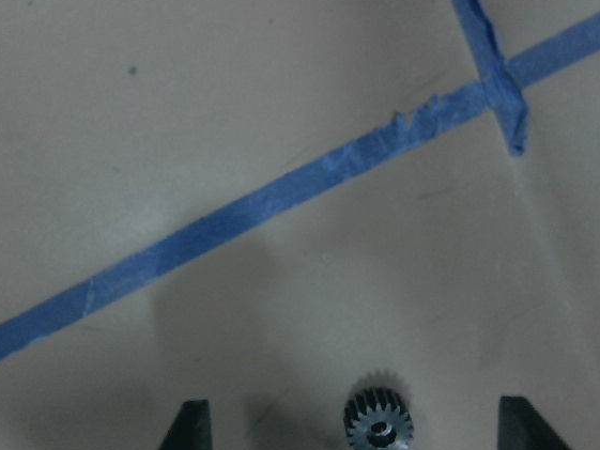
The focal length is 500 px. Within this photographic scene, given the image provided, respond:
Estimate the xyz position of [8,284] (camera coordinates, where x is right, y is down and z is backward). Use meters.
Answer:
(-0.088, 0.018, -0.152)

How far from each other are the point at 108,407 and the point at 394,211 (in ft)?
0.367

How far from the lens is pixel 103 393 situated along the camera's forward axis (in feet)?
0.527

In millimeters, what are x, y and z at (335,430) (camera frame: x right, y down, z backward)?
(12, 70, -168)

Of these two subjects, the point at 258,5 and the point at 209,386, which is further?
the point at 209,386

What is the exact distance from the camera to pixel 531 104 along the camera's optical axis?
147 millimetres

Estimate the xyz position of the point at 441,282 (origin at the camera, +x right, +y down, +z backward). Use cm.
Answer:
(4.5, 1.9, -15.8)

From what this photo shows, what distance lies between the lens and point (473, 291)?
159 millimetres

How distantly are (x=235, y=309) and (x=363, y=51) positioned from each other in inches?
3.41

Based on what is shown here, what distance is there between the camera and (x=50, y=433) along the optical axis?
163 millimetres

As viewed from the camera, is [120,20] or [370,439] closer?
[120,20]

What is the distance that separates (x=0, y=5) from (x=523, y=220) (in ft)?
0.534

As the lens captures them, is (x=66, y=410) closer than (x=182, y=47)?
No

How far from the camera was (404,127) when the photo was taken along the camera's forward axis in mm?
147

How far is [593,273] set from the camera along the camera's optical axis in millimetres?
159

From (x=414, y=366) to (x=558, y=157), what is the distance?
0.264 ft

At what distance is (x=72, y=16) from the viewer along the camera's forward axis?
0.451ft

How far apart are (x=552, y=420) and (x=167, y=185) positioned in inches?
6.01

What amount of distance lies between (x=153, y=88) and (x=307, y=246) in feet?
0.210

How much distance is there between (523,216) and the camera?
154mm

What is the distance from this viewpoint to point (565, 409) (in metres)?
0.170
